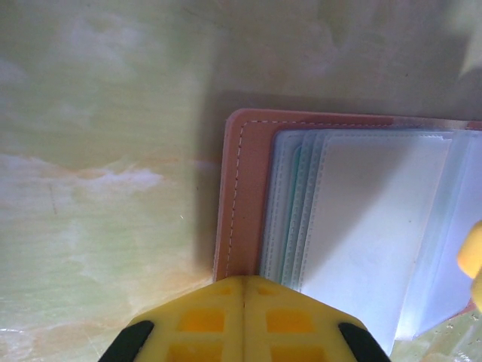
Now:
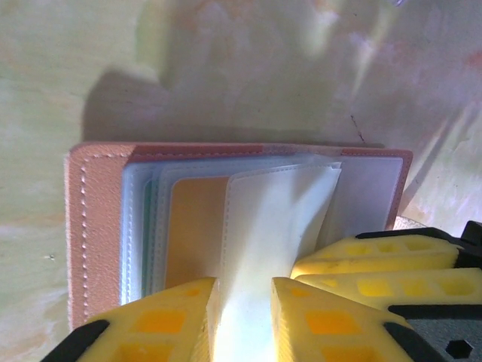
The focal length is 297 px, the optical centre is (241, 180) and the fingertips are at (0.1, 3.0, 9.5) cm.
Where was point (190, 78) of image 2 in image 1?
[356, 36]
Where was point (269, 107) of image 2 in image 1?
[415, 72]
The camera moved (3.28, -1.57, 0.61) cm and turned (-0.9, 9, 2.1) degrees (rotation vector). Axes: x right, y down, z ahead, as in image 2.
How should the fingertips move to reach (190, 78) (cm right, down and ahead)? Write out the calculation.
In image 1: (356, 36)
Lens distortion: small
Corrected for the turn = (356, 36) rotated by (0.9, -9, -2.1) degrees = (301, 34)
Disparity in x = 301 - 190 = 111 px
Pixels from centre = 301 - 241 = 60 px
Depth = (focal length · move right - pixels from centre · move ahead) / disparity = (297 · 3.28 - 60 · 0.61) / 111 = (974.16 - 36.6) / 111 = 937.56 / 111 = 8.4 cm
Right of the camera = (x - centre x) · depth / focal length = (190 - 241) · 8.4 / 297 = -1.4 cm
Down from the camera = (y - centre y) · depth / focal length = (78 - 180) · 8.4 / 297 = -2.9 cm
Offset = (right, down, depth) - fingertips = (-1.4, -2.9, 8.4) - (0.1, 3.0, 9.5) = (-1.5, -5.9, -1.1) cm
Between the fingers? no
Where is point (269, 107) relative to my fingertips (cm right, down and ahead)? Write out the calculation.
In image 1: (415, 72)
Lens distortion: small
Corrected for the turn = (415, 72) rotated by (0.9, -9, -2.1) degrees = (354, 70)
Disparity in x = 354 - 269 = 85 px
Pixels from centre = 354 - 241 = 113 px
Depth = (focal length · move right - pixels from centre · move ahead) / disparity = (297 · 3.28 - 113 · 0.61) / 85 = (974.16 - 68.93) / 85 = 905.23 / 85 = 10.6 cm
Right of the camera = (x - centre x) · depth / focal length = (269 - 241) · 10.6 / 297 = 1.0 cm
Down from the camera = (y - centre y) · depth / focal length = (107 - 180) · 10.6 / 297 = -2.6 cm
Offset = (right, down, depth) - fingertips = (1.0, -2.6, 10.6) - (0.1, 3.0, 9.5) = (0.9, -5.6, 1.1) cm
Between the fingers? no
